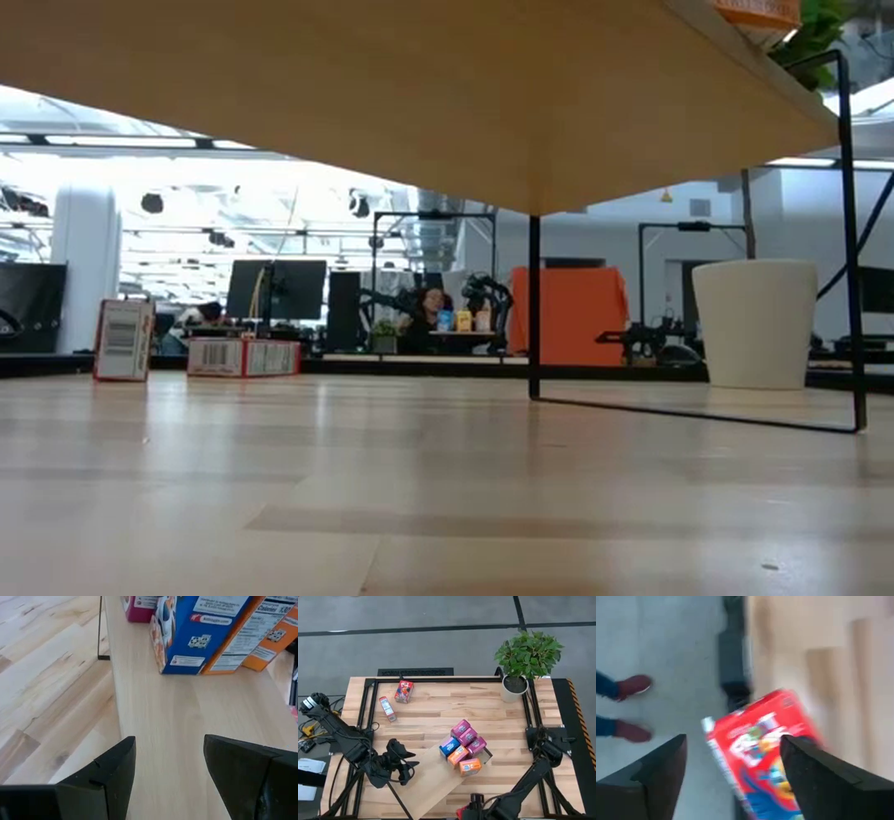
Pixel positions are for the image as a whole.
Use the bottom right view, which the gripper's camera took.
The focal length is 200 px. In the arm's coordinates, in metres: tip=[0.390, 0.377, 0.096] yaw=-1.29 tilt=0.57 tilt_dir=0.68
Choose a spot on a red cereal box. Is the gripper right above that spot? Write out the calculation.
Red cereal box: at (763, 745)
Where the gripper would land: (743, 743)
Error right in the image ≈ 0.014 m
Error up in the image ≈ -0.001 m
Image right, in the arm's axes = (cos(yaw), sin(yaw)) = (cos(-1.29), sin(-1.29)) = (0.277, -0.961)
Image up, in the arm's axes = (-sin(yaw), cos(yaw)) = (0.961, 0.277)
Move = error right × image right + error up × image up = 0.014 × (0.277, -0.961) + (-0.001) × (0.961, 0.277) = (0.003, -0.014) m
New position = tip + move = (0.390, 0.377) + (0.003, -0.014) = (0.393, 0.363) m
Distance to move = √(0.003² + (-0.014)²) = 0.014 m
Lined up (within 0.02 m)? 0.014 < 0.02, so yes
